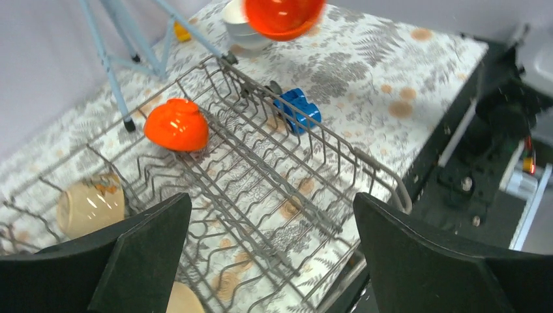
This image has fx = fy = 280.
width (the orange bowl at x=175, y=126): 10.1cm
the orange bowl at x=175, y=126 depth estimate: 44.9cm
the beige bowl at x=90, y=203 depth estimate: 38.7cm
